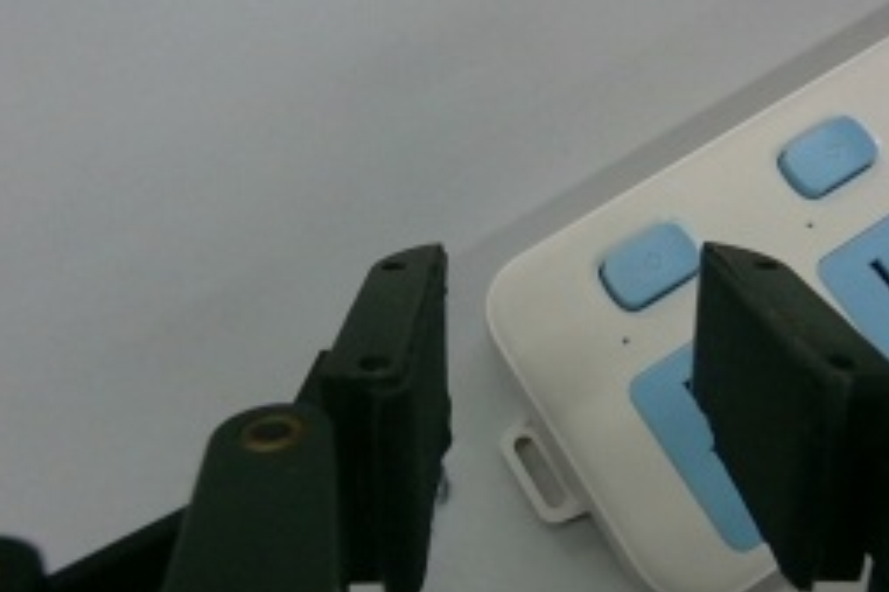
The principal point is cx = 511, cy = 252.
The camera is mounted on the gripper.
The camera defines the axes x right, y up, z backward. What's the position of the blue switch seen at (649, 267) relative to it in centimetres?
(2.6, -0.3, -14.5)
